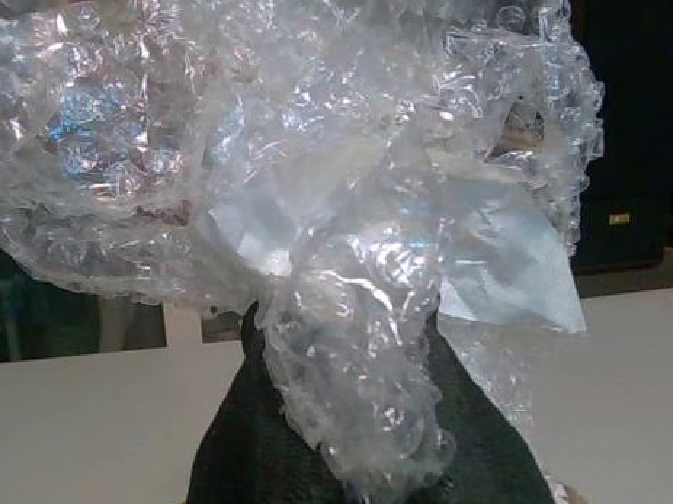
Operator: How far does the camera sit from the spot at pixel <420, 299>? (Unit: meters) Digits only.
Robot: 0.074
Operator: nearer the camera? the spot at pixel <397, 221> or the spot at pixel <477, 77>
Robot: spot at pixel <397, 221>
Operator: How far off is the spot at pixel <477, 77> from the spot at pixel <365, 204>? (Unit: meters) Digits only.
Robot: 0.037
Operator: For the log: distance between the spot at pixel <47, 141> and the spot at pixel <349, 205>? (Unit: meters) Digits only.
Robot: 0.053
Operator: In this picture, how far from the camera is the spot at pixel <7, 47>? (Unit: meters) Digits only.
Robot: 0.095
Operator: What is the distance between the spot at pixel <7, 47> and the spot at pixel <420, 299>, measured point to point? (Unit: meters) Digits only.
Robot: 0.080
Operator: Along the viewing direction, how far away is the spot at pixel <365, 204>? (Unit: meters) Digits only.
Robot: 0.078
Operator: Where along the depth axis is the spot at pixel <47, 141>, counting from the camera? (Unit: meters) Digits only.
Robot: 0.093
